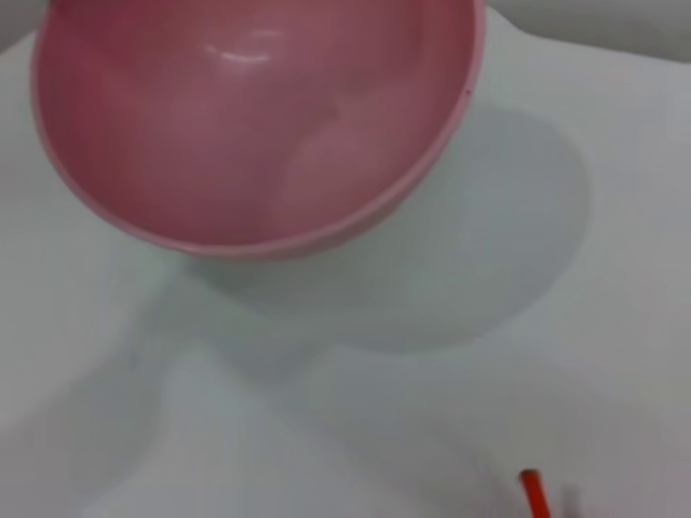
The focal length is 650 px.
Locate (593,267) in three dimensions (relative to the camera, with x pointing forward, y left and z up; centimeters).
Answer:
(27.0, -9.9, -0.3)

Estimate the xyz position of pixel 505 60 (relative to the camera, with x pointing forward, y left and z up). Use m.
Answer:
(0.378, -0.088, 0.115)

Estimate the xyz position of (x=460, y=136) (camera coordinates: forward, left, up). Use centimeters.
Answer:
(34.3, -5.6, 6.5)

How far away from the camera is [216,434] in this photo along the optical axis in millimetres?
262

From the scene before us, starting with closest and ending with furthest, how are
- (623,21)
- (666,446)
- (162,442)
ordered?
(666,446) → (162,442) → (623,21)

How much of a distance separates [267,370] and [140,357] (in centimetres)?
6.4

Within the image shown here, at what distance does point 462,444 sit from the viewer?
235mm

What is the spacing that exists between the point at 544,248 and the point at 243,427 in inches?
5.77

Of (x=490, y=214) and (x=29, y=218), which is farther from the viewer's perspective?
(x=29, y=218)

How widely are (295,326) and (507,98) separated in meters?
0.17

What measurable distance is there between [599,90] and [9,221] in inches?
13.46

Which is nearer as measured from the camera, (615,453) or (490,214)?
(615,453)

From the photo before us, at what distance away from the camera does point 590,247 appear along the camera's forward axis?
10.90 inches

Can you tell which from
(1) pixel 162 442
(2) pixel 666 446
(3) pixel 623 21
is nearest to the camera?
(2) pixel 666 446

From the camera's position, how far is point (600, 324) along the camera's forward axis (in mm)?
253

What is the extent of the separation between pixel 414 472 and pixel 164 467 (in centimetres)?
9.9

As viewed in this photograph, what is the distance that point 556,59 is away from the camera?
36.7cm

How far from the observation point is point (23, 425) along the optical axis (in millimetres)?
288

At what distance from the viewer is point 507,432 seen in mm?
234

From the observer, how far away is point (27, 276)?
355 millimetres

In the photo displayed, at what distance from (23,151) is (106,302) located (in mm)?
177

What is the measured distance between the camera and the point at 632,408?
22.9 cm

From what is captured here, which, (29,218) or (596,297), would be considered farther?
(29,218)
